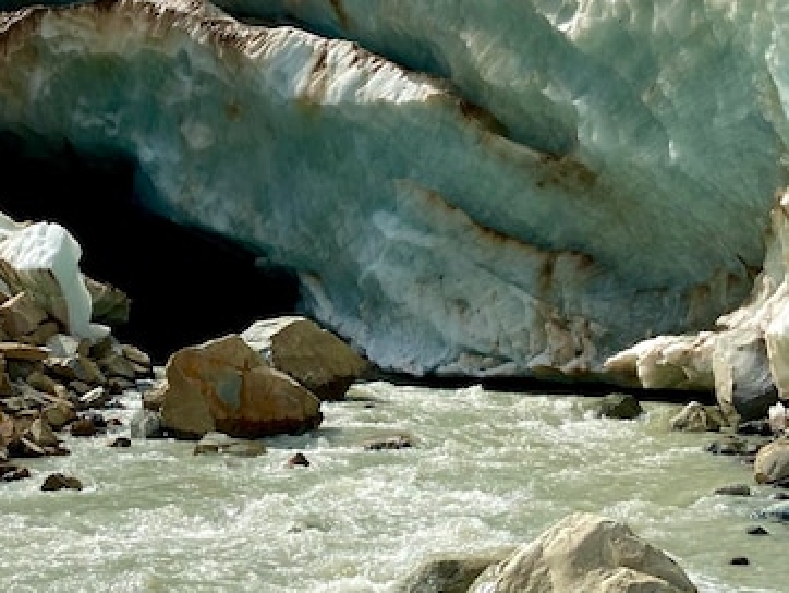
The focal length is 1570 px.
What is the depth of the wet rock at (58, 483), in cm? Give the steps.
Endpoints: (40, 484), (83, 483)
Real size ≈ 24.5 cm
Size in pixels = √((83 − 40)² + (484 − 483)²) = 43 px
Distance from the camera = focal length × real size ÷ size in pixels = 1570 × 24.5 ÷ 43 = 894.5 cm
